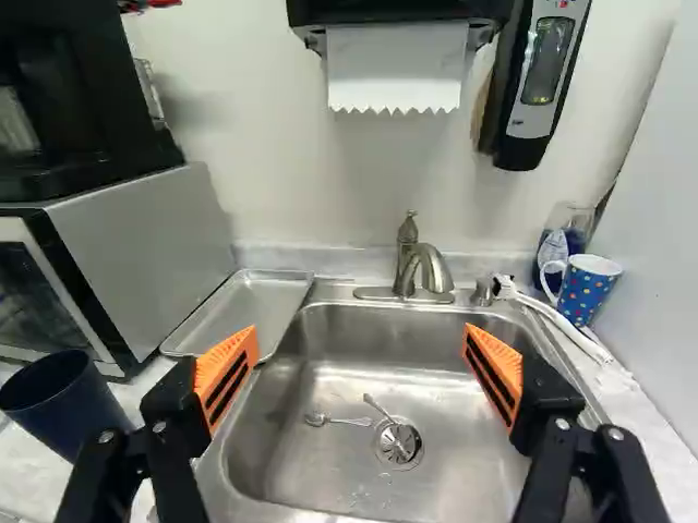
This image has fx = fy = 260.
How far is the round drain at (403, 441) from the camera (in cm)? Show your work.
True size ≈ 10.5 cm
Edges: (376, 451), (420, 436)
Size in pixels = sqrt((420 - 376)^2 + (451 - 436)^2) = 46 px
Distance = focal length * true size / size in pixels = 260 * 10.5 / 46 = 59.3 cm
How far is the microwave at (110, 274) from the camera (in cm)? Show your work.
True size ≈ 31.3 cm
Edges: (93, 191), (132, 374)
Size in pixels = sqrt((132 - 93)^2 + (374 - 191)^2) = 187 px
Distance = focal length * true size / size in pixels = 260 * 31.3 / 187 = 43.5 cm
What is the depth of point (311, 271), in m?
0.757
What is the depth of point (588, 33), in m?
0.453
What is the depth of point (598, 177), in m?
0.578
